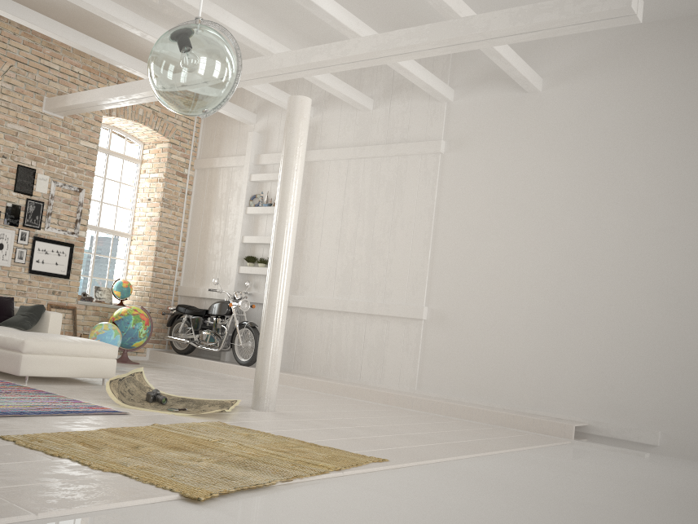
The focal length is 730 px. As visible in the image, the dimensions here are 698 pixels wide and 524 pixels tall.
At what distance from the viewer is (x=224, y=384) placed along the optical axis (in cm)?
925

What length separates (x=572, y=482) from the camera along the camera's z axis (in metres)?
5.44

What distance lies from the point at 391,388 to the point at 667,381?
3.23 meters

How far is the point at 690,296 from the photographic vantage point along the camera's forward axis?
831cm

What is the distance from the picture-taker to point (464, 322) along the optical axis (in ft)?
31.4

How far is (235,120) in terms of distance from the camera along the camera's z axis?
12.2 m

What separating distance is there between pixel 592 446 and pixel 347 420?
8.76 ft

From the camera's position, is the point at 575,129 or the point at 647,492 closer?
the point at 647,492

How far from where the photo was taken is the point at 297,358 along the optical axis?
10832 mm

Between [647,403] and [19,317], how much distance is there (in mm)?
6914

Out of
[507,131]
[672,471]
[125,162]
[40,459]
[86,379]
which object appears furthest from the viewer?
[125,162]

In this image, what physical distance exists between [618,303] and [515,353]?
50.1 inches

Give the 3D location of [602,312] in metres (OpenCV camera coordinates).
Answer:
(2.82, 0.57, 8.74)

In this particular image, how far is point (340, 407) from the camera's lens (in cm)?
836

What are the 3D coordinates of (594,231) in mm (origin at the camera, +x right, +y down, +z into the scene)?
(2780, -352, 8922)

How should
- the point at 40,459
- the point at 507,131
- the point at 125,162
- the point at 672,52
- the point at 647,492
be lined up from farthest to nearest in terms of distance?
the point at 125,162
the point at 507,131
the point at 672,52
the point at 647,492
the point at 40,459

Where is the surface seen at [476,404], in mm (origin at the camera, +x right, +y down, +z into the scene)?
(1534, 1742, 9188)

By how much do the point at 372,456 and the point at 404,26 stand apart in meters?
6.16

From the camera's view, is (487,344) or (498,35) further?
(487,344)

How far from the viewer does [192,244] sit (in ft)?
40.5

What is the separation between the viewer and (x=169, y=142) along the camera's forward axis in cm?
1201

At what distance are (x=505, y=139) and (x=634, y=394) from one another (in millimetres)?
3412

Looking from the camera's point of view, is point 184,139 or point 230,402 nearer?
point 230,402
